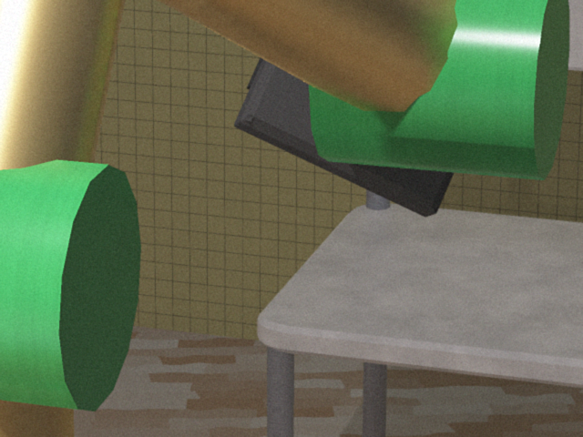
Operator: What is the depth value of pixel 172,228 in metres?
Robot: 3.84 m
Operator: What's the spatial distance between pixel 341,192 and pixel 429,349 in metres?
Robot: 1.16 m
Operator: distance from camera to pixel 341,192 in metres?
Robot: 3.74 m
